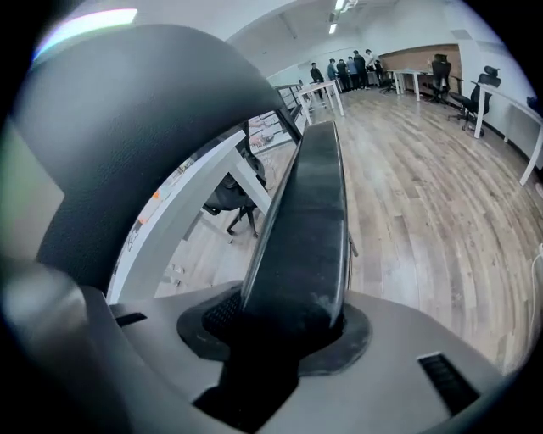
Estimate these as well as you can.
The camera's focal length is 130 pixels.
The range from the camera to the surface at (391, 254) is 0.549 m.
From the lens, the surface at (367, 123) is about 1.471 m away.
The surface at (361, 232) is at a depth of 0.720 m.
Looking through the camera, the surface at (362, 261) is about 0.620 m away.
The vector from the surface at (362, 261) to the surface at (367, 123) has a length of 2.143 m.
